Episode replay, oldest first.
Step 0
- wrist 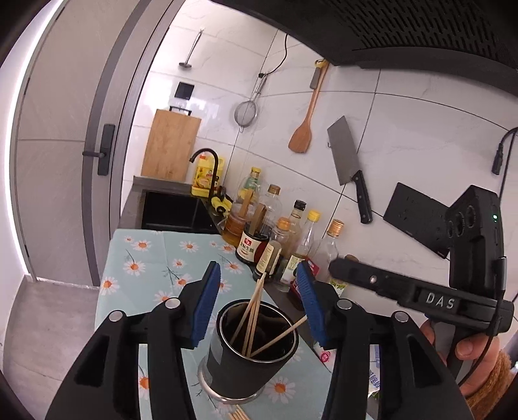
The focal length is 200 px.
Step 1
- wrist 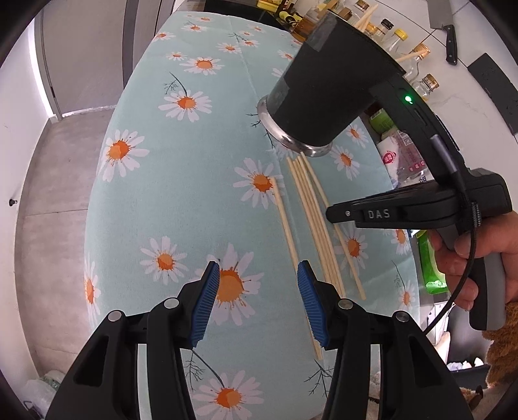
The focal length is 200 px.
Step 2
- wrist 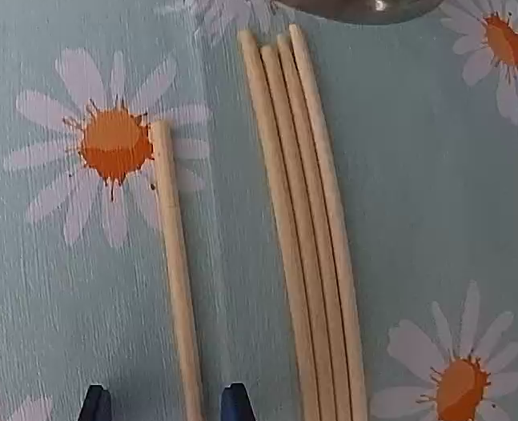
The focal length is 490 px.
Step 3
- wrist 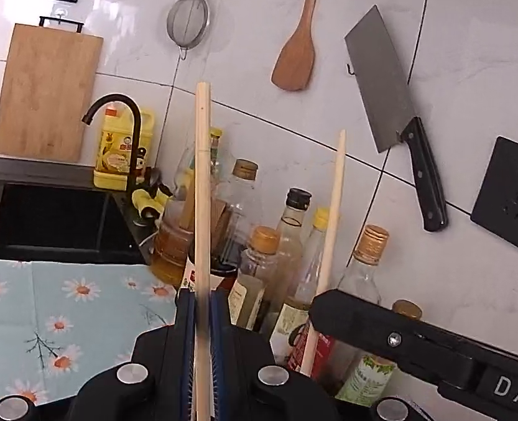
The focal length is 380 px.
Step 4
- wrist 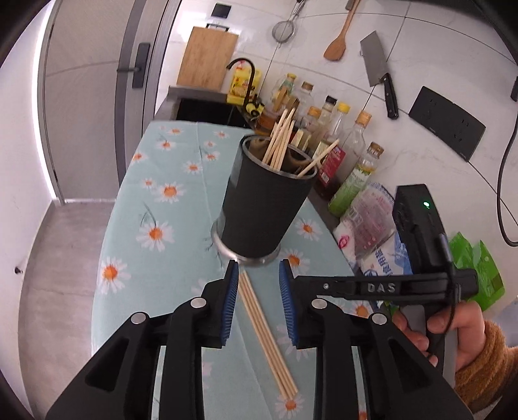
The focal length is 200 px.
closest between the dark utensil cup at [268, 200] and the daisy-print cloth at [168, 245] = dark utensil cup
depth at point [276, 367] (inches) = 7.8
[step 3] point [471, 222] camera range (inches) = 14.1
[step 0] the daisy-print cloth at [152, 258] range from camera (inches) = 19.4
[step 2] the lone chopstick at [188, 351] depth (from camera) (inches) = 4.9
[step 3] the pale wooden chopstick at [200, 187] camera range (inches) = 5.2
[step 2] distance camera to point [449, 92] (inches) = 6.4
